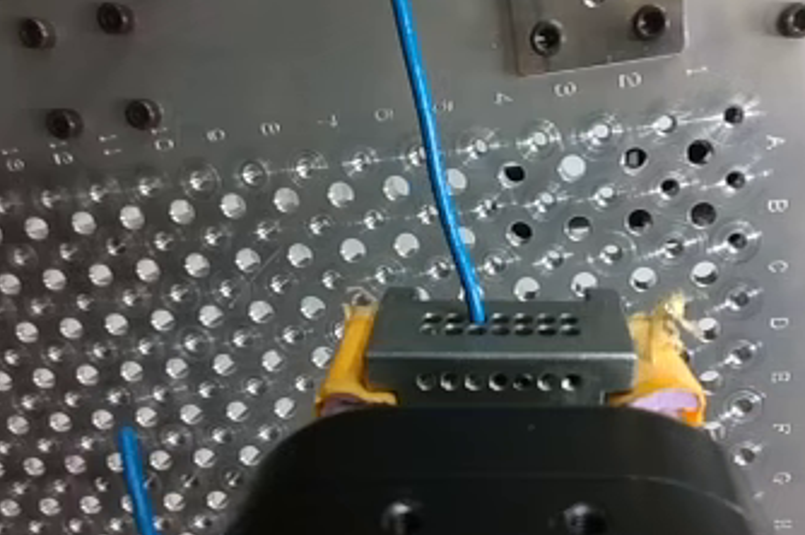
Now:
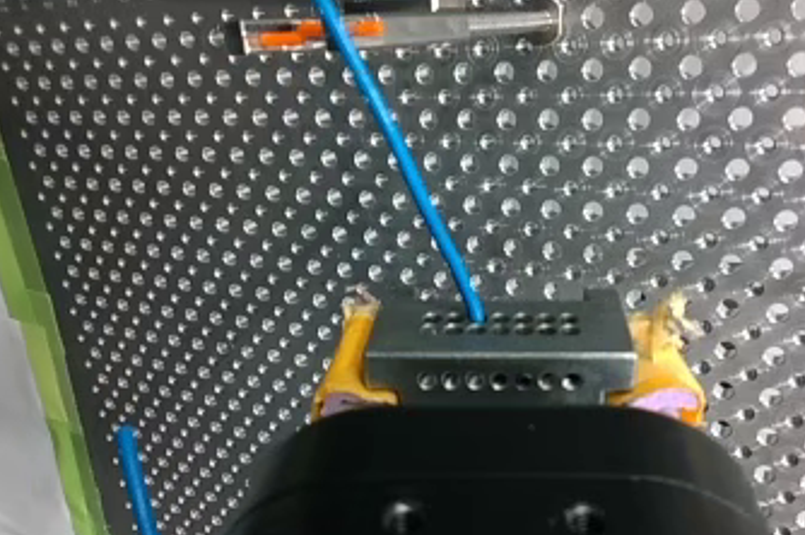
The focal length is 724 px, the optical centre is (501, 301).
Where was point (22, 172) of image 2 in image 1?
out of view
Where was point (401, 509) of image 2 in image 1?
on the gripper
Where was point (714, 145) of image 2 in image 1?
[21, 358]
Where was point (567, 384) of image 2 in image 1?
moved
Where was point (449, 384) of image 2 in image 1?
moved
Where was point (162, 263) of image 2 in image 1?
out of view
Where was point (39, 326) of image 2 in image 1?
out of view
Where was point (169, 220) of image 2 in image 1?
out of view
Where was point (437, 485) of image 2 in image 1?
on the gripper
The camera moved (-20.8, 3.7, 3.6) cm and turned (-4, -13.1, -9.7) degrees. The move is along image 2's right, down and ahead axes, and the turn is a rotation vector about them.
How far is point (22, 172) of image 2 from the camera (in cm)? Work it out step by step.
In image 1: out of view, so can't triangulate
Estimated depth ≈ 47.4 cm
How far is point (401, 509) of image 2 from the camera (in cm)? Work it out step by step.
In image 1: it moves with the camera, so can't triangulate
Estimated depth ≈ 7.5 cm
